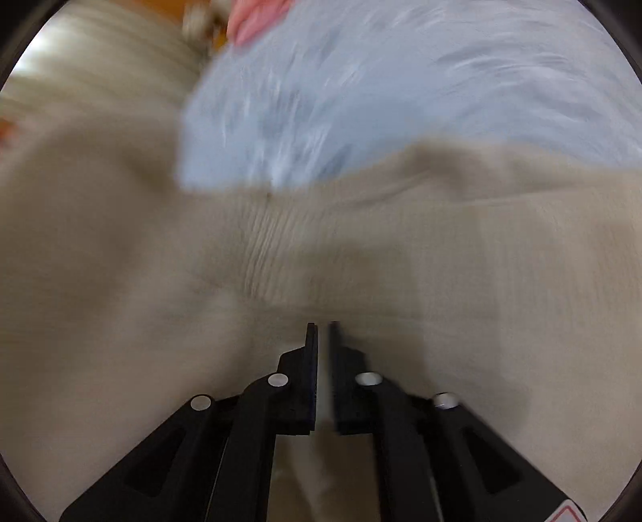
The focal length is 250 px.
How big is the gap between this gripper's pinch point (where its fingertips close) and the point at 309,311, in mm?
20

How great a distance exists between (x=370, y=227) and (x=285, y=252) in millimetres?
61

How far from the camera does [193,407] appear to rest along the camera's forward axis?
0.207 feet

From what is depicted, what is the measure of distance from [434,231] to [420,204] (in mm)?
19

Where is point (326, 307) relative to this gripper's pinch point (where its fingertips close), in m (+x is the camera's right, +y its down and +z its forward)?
(0.001, -0.016, 0.007)

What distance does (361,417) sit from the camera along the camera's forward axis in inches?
2.58

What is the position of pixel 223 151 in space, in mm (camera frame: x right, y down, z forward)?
(-148, -177, 320)

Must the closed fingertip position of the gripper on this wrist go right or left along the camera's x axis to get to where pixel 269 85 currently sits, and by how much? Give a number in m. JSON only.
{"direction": "left", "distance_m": 0.087}

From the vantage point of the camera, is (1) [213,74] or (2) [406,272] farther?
(1) [213,74]

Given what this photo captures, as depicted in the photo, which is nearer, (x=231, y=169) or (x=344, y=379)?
(x=344, y=379)

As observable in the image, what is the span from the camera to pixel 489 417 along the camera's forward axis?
0.07 metres

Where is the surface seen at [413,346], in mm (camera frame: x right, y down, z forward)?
(42, 35, 104)

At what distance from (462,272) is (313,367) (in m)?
0.08

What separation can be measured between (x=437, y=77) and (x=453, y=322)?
0.20 metres

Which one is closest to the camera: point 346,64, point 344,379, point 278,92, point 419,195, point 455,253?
point 344,379

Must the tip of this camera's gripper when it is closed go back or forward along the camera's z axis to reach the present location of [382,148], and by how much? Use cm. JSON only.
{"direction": "forward", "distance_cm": 3.2}

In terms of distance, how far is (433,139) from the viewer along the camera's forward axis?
0.14 m

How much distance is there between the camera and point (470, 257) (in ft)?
0.35

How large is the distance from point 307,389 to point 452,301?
7.4cm

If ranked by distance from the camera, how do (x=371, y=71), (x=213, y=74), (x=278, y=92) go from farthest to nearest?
(x=213, y=74) → (x=278, y=92) → (x=371, y=71)

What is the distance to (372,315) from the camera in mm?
121

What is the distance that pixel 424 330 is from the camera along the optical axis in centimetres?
10.4

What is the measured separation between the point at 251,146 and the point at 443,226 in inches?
9.87

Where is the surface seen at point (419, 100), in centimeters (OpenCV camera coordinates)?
(7.6, -13.4, 15.3)

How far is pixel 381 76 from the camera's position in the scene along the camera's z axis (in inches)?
7.12

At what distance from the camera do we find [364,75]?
0.19 metres

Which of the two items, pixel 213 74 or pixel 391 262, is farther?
pixel 213 74
